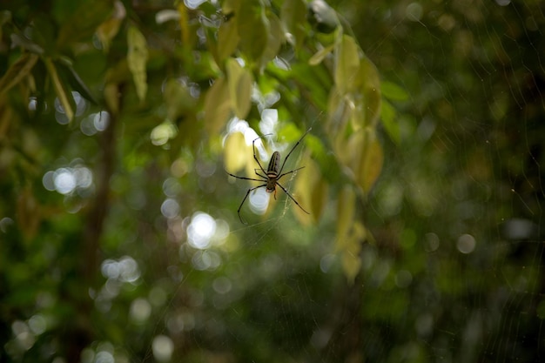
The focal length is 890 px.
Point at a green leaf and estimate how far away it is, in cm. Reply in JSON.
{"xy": [137, 60], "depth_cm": 114.1}
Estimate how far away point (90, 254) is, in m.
1.690
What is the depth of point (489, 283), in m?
1.562
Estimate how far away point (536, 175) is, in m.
1.488
